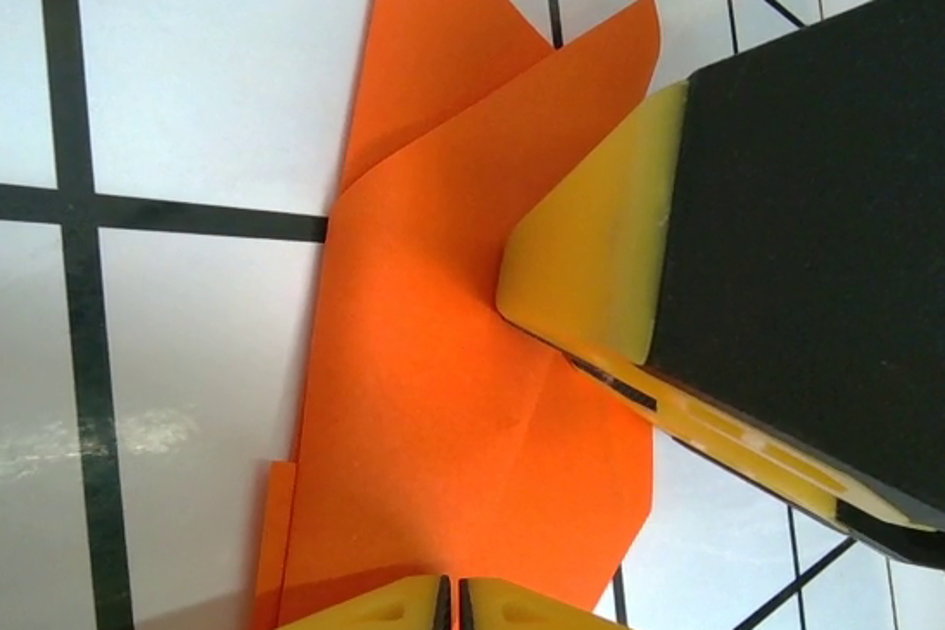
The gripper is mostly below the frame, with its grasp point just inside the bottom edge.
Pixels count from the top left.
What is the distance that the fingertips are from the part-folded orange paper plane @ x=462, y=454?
26 mm
